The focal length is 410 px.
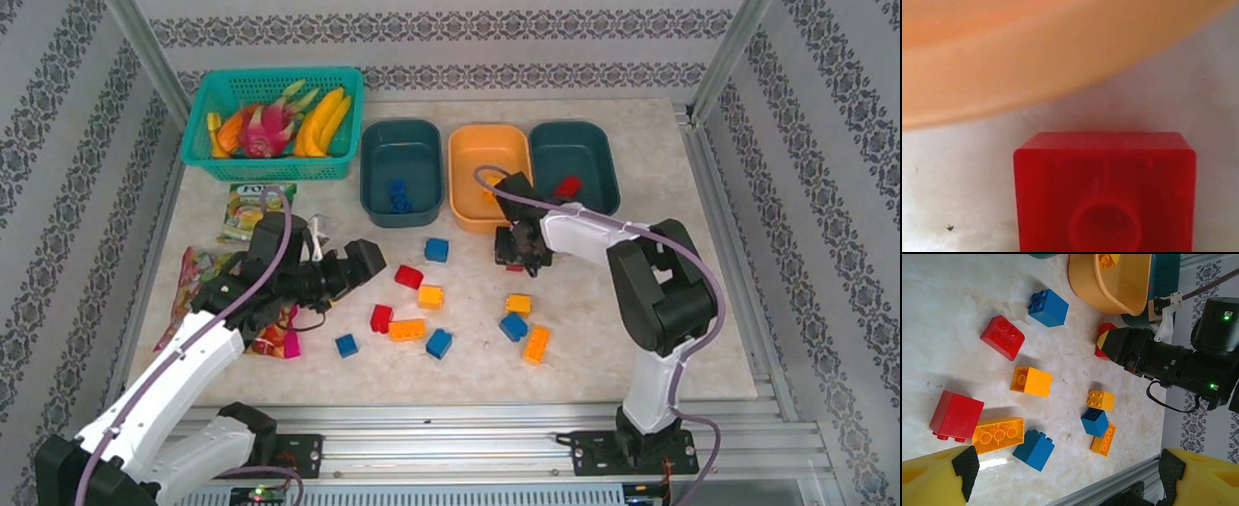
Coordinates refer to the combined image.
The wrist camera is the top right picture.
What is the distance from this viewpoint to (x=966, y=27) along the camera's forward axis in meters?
0.091

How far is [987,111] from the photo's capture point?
0.320 ft

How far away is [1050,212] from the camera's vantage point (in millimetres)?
75

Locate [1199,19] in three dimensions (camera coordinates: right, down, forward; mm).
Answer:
(28, -23, 86)

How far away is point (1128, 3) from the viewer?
0.086 meters

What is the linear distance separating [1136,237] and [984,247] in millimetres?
48

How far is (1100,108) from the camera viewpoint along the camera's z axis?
0.093 m

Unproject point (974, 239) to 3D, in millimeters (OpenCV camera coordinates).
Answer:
(-24, 28, 103)

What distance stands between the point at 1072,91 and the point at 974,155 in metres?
0.028

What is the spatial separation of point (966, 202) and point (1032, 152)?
37mm

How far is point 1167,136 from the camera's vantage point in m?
0.085

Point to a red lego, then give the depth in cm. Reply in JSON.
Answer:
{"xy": [1105, 233], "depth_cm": 7.3}

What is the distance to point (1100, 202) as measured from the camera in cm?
7.0

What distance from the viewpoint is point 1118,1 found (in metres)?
0.087

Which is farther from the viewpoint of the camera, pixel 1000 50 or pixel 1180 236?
pixel 1000 50
